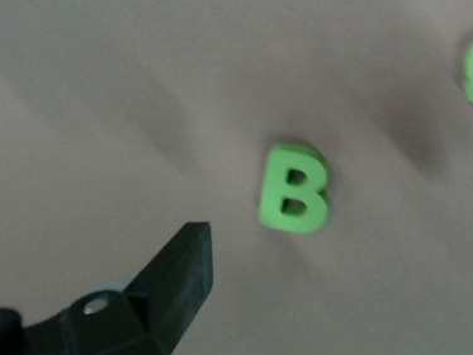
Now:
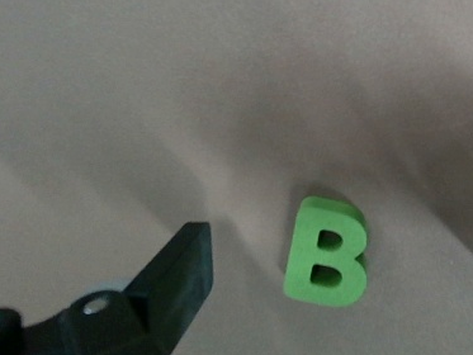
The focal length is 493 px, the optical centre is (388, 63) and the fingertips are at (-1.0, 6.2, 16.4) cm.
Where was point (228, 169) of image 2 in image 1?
[212, 117]
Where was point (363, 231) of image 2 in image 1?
[324, 170]
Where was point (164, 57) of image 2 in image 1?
[157, 27]
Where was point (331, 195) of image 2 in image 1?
[298, 141]
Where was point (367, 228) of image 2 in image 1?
[327, 167]
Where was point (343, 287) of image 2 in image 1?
[308, 216]
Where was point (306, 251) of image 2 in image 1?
[277, 187]
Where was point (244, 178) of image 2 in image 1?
[225, 125]
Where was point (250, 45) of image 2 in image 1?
[229, 17]
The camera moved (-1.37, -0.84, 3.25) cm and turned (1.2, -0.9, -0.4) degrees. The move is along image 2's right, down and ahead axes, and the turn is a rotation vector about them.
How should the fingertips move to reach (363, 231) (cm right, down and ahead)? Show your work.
Match in image 1: (324, 170)
Lens distortion: small
With the camera's turn undone = (324, 170) rotated by (-1.2, 0.9, 0.4) degrees = (331, 180)
Disparity in y = 180 - 231 = -51 px
Pixels from centre = 180 - 63 = 117 px
Depth = (focal length * move down - pixels from centre * move ahead) / disparity = (493 * (-0.84) - 117 * 3.25) / (-51) = (-414.12 - 380.25) / (-51) = -794.37 / (-51) = 15.6 cm
Right of the camera = (x - centre x) * depth / focal length = (363 - 388) * 15.6 / 493 = -0.8 cm
Down from the camera = (y - centre y) * depth / focal length = (231 - 63) * 15.6 / 493 = 5.3 cm
Offset = (right, down, depth) - fingertips = (-0.8, 5.3, 15.6) - (-1.0, 6.2, 16.4) = (0.2, -0.9, -0.8) cm
Would the fingertips close on that exact spot? yes
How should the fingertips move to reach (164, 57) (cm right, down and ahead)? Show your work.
Match in image 1: (157, 27)
Lens distortion: small
With the camera's turn undone = (157, 27) rotated by (-1.2, 0.9, 0.4) degrees = (167, 36)
Disparity in y = 36 - 57 = -21 px
Pixels from centre = 36 - 63 = -27 px
Depth = (focal length * move down - pixels from centre * move ahead) / disparity = (493 * (-0.84) - (-27) * 3.25) / (-21) = (-414.12 - (-87.75)) / (-21) = -326.37 / (-21) = 15.5 cm
Right of the camera = (x - centre x) * depth / focal length = (164 - 388) * 15.5 / 493 = -7.0 cm
Down from the camera = (y - centre y) * depth / focal length = (57 - 63) * 15.5 / 493 = -0.2 cm
Offset = (right, down, depth) - fingertips = (-7.0, -0.2, 15.5) - (-1.0, 6.2, 16.4) = (-6.0, -6.4, -0.9) cm
Would the fingertips close on that exact spot? no
